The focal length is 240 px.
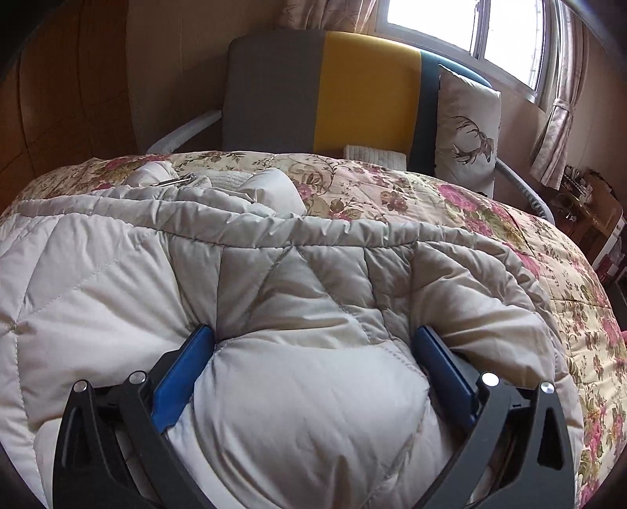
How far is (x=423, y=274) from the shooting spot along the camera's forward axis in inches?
4.40

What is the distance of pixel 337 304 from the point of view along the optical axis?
0.339 feet

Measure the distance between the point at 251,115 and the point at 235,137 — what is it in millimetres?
108

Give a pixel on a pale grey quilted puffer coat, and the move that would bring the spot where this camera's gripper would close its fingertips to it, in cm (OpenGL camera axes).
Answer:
(250, 297), offset (-2.8, 2.2, 2.6)

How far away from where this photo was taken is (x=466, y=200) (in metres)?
0.31

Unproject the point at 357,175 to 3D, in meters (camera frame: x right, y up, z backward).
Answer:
(0.061, 0.116, -0.300)

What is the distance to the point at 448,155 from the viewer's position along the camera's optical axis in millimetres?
710

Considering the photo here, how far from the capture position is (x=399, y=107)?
28.04 inches

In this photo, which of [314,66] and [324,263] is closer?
[324,263]

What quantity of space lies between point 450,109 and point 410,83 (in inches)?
7.03

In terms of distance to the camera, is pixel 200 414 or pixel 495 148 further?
pixel 495 148

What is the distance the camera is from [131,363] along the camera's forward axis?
2.76 inches

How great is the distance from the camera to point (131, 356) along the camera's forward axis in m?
0.07

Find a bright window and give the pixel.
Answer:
(450, 27)

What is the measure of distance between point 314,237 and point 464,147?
880 millimetres

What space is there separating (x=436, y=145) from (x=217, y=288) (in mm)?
931

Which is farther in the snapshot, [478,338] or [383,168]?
[383,168]

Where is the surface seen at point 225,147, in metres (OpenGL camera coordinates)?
(-0.343, 0.462, -0.836)

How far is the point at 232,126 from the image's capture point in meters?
0.79
